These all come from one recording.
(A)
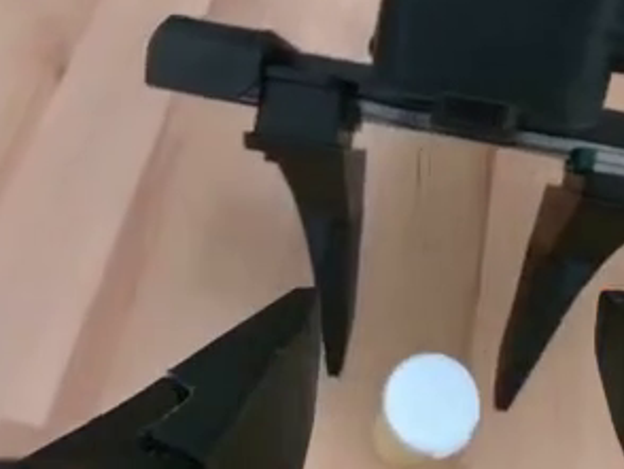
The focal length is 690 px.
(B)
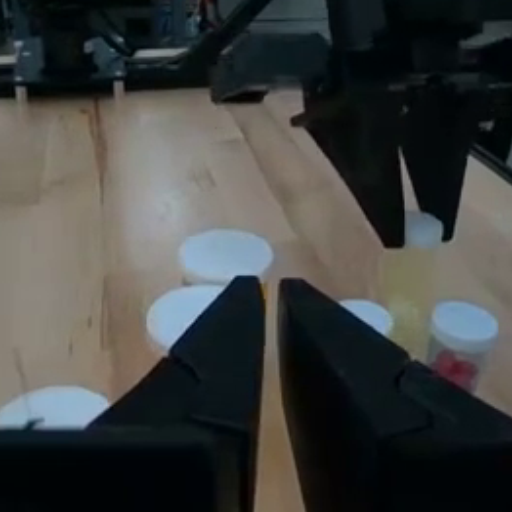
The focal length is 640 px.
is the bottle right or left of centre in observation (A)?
right
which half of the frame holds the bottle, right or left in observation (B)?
right
